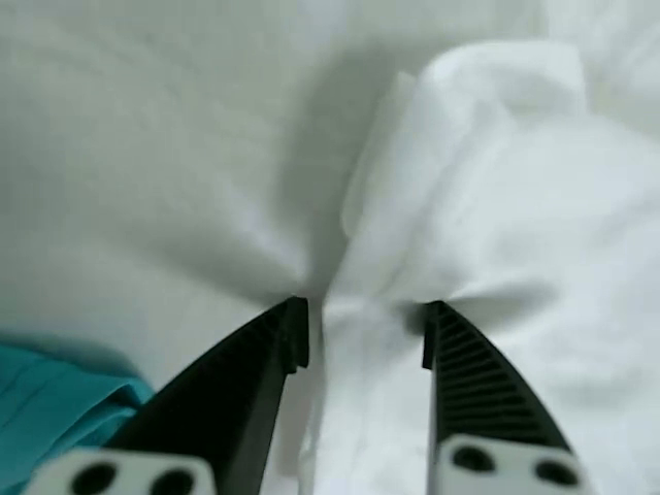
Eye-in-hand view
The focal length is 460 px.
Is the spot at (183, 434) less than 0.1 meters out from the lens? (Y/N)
Y
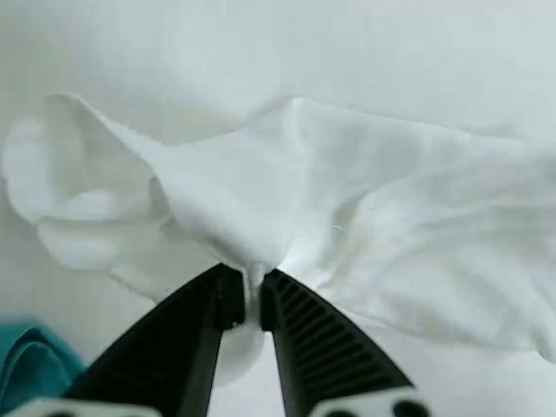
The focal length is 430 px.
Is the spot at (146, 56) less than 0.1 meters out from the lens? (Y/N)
N
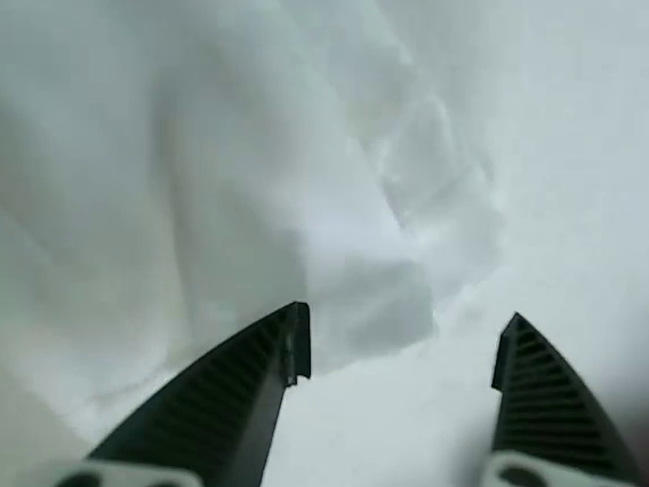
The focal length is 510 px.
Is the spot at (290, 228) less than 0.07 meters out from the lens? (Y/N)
N
